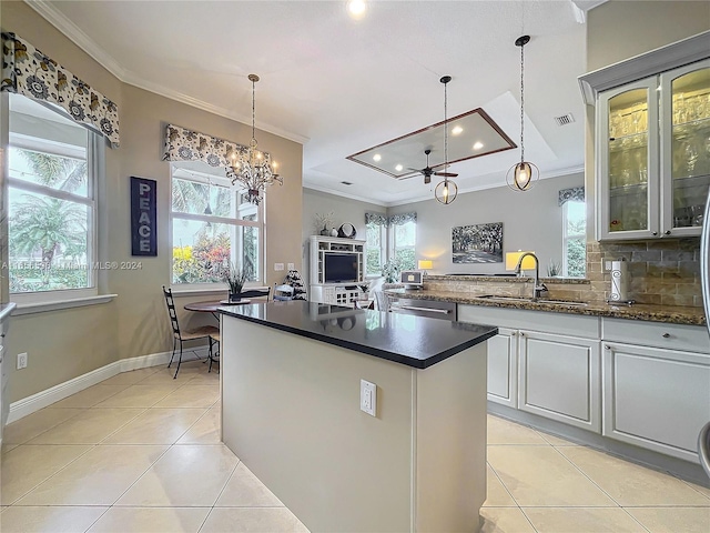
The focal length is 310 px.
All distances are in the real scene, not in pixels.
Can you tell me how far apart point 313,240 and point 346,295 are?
1471 millimetres

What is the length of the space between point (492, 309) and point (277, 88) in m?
3.17

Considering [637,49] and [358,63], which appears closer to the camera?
[637,49]

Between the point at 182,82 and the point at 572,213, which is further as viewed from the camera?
the point at 572,213

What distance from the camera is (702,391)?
5.42ft

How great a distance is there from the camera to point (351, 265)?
739 cm

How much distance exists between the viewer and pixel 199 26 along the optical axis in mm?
2561

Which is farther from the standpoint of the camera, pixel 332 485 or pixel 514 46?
pixel 514 46

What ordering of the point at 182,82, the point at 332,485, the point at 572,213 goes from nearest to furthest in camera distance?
the point at 332,485 < the point at 182,82 < the point at 572,213

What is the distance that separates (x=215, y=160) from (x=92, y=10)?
1.65 m

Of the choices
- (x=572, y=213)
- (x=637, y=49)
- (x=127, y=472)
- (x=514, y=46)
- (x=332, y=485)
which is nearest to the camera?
(x=332, y=485)

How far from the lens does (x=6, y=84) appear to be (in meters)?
2.16

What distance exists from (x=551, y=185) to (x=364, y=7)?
5.53 meters

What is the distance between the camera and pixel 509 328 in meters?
2.33

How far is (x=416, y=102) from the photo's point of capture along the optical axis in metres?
3.71

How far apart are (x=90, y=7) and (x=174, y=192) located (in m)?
1.79

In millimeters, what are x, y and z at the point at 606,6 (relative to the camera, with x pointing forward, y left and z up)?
(2316, -1869, 1935)

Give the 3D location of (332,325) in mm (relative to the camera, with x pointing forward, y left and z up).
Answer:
(1446, 106, -276)

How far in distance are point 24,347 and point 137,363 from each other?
1.09m

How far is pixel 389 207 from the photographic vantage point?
29.6ft

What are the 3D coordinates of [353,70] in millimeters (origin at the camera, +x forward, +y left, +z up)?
(3119, 17, 1961)

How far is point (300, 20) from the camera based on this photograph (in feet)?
8.18

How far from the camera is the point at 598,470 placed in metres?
1.81
